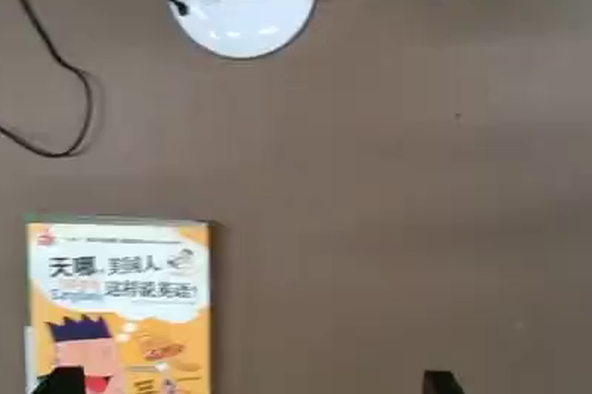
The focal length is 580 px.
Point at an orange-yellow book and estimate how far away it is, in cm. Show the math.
Position in the image: (118, 334)
Opposite edges: (28, 337), (211, 337)
Size in pixels = 211 - 28 = 183 px
Physical size ≈ 18.5 cm
Distance = focal length · physical size / size in pixels = 580 · 18.5 / 183 = 58.6 cm
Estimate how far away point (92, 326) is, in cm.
57.1
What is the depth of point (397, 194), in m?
0.571
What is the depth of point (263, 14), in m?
0.546
